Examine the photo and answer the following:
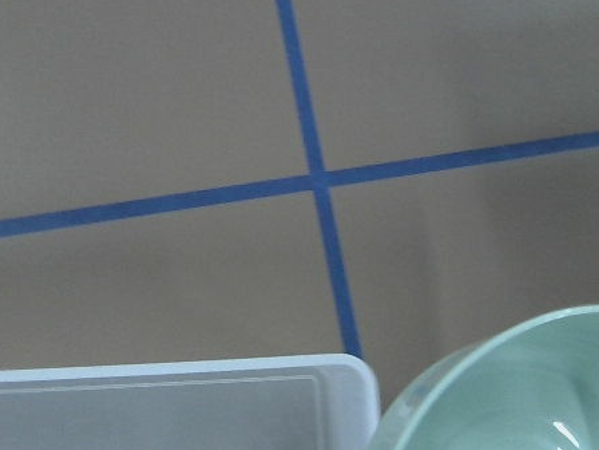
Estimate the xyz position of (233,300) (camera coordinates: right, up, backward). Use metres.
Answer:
(-0.037, -0.042, -0.351)

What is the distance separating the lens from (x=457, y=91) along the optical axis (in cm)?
38.3

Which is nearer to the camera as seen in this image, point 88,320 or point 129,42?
point 88,320

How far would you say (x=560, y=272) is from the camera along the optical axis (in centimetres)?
37.0

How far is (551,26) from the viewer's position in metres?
0.396

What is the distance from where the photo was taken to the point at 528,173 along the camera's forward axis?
37.9cm

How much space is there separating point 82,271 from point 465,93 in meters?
0.251

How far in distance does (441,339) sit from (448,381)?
0.190 metres

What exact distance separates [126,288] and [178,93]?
4.62 inches

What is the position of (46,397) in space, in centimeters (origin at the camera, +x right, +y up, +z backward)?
(-13.4, -9.1, -33.4)

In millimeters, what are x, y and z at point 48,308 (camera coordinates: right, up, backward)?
(-136, -45, -342)

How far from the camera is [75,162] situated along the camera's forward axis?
0.356 m

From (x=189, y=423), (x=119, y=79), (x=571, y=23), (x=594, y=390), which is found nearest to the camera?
(x=594, y=390)

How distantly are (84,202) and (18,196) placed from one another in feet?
0.120

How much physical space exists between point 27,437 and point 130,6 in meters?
0.250

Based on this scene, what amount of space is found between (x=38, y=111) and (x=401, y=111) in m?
0.213

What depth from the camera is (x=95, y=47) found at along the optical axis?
0.368 metres

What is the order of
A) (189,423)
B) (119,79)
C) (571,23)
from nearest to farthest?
(189,423) < (119,79) < (571,23)

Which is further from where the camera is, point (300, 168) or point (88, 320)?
point (300, 168)

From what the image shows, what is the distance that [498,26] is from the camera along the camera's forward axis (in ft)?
1.289

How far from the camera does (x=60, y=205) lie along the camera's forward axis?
0.352 meters

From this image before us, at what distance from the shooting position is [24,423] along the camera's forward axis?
13.03 inches

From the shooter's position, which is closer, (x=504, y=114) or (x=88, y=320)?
(x=88, y=320)
